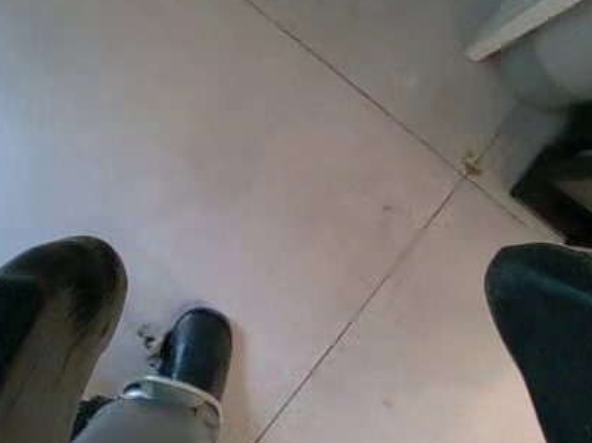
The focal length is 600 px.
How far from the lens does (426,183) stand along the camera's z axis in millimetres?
673

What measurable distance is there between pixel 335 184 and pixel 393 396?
24.3 centimetres

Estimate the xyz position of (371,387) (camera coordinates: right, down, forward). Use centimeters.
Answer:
(8.3, 18.4, 67.4)

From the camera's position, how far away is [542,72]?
0.63 metres

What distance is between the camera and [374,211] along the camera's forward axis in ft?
2.20

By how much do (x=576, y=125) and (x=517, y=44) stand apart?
105 mm

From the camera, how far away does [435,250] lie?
67.0 cm

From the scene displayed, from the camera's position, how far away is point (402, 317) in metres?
0.67

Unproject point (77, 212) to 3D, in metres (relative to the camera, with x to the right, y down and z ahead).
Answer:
(-0.241, -0.009, 0.650)

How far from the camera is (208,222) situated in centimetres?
65.4

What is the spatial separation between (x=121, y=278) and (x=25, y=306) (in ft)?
0.12

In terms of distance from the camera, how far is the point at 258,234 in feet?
2.16

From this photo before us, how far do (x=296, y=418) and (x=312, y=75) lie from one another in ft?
1.23

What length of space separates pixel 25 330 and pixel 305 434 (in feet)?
2.09

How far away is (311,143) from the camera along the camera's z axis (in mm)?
659

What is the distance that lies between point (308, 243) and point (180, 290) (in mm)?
151

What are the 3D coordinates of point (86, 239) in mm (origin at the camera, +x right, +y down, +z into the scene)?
(-36, 3, 100)

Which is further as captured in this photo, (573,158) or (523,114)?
(523,114)

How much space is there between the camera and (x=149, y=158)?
2.121 ft
